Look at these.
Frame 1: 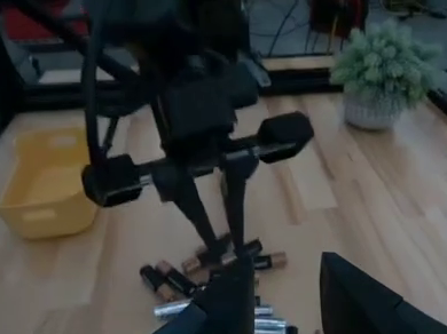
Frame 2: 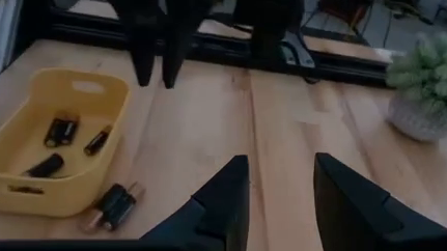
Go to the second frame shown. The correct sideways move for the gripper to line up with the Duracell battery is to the left.
